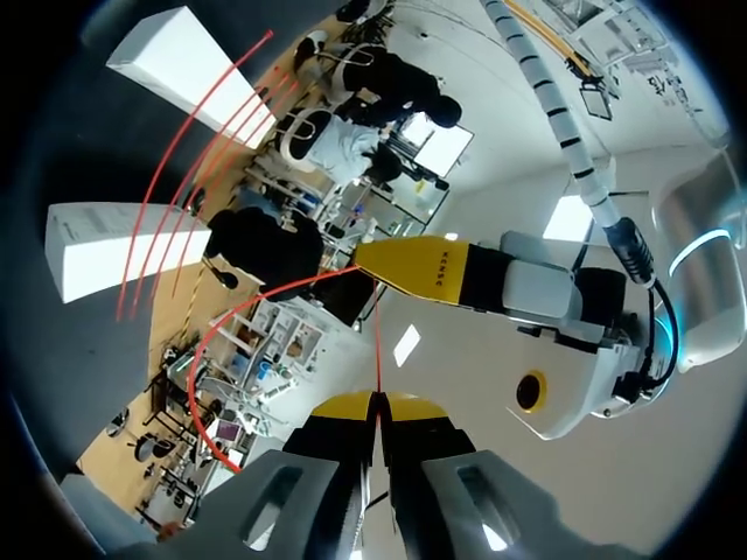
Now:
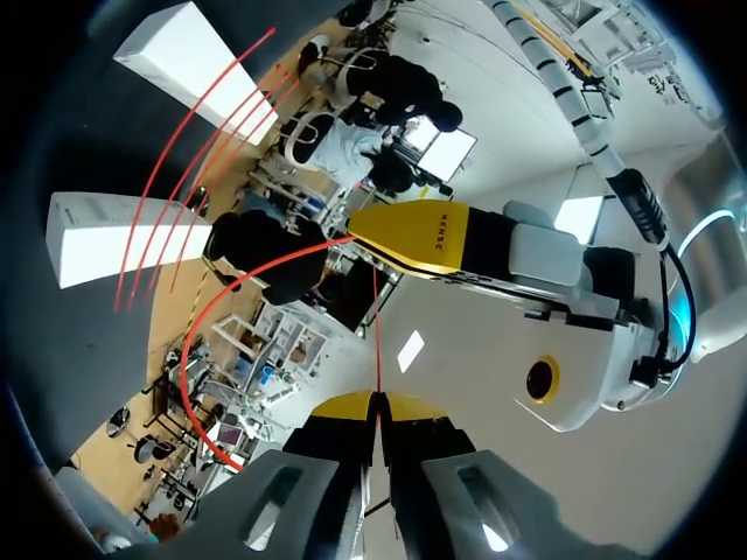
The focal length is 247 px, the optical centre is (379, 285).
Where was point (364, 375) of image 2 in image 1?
[361, 369]
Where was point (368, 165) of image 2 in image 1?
[365, 162]
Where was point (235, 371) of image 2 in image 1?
[232, 366]
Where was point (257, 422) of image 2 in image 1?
[255, 418]
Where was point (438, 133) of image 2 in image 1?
[435, 128]
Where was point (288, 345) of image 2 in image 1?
[285, 340]
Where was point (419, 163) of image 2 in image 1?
[416, 158]
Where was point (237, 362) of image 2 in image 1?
[234, 357]
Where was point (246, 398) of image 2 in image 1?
[244, 394]
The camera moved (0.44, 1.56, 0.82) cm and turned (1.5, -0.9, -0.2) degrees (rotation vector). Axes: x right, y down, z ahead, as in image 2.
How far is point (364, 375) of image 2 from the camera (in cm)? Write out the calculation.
Same point in image 1: (361, 369)
Lens distortion: small
Corrected for the turn = (361, 369) rotated by (-1.5, 0.9, 0.2) degrees = (364, 376)
Parallax in y = 376 - 375 = 1 px, too small to triangulate
Depth by eye ~ 489.3 cm
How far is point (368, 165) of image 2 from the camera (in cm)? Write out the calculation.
Same point in image 1: (365, 162)
Lens distortion: too large to triangulate
Depth by eye ~ 122.3 cm
